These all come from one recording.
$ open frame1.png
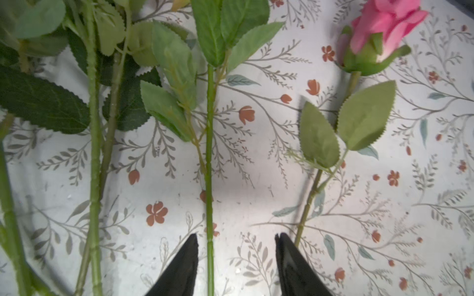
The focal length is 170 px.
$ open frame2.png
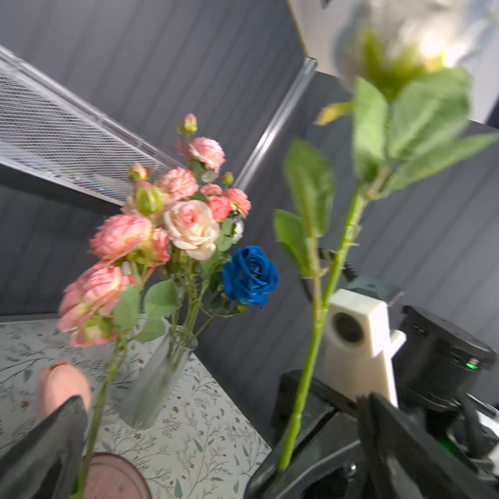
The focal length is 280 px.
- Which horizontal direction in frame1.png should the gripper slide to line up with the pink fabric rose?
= right
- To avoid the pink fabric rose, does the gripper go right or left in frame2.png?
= right
